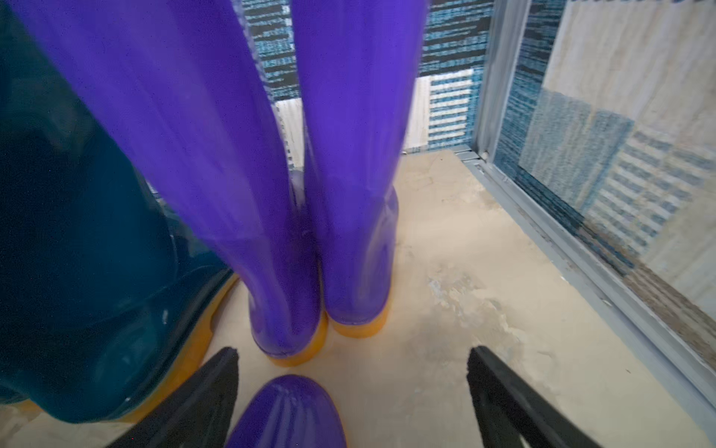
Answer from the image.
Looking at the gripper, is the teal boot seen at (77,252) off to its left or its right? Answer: left
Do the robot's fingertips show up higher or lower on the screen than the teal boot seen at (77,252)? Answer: lower
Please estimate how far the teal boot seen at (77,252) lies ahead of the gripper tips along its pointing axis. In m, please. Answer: 0.059
